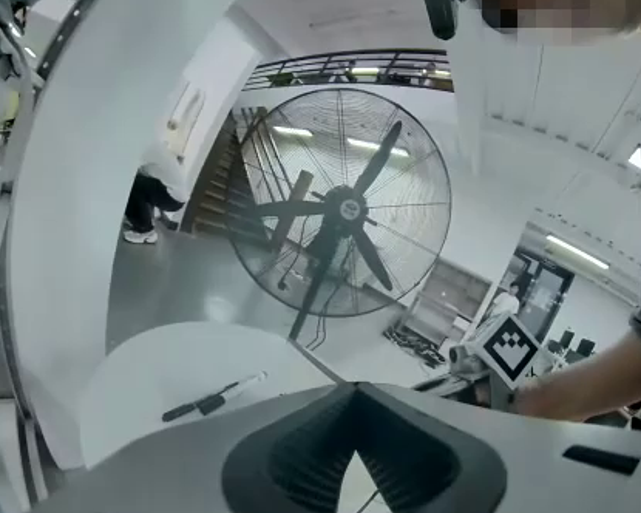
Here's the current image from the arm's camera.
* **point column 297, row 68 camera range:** 12.6 ft
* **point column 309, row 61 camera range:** 12.2 ft
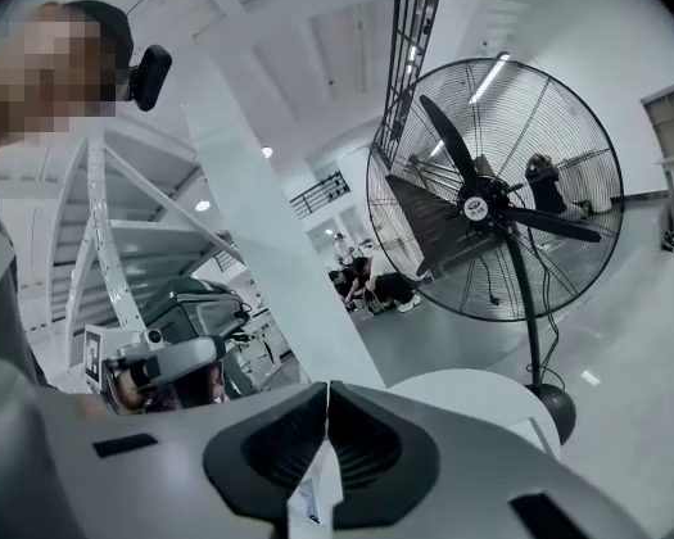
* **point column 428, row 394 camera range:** 1.4 ft
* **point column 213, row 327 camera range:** 1.6 ft
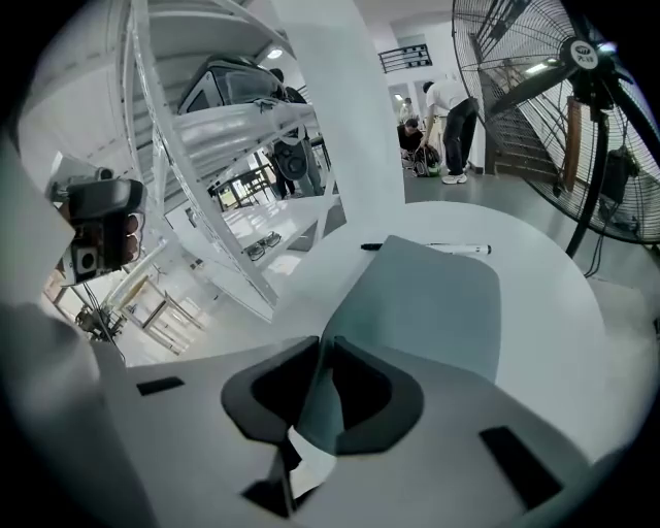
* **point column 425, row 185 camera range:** 4.8 ft
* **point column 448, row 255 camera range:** 0.6 ft
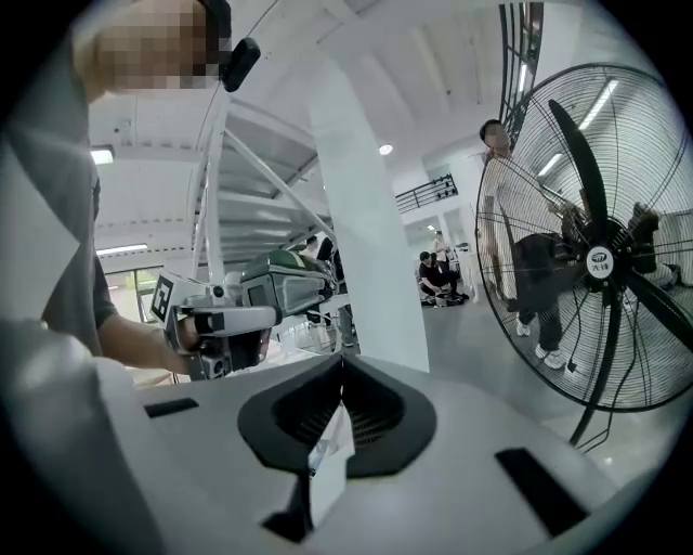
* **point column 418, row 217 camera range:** 16.7 ft
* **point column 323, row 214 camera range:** 2.2 ft
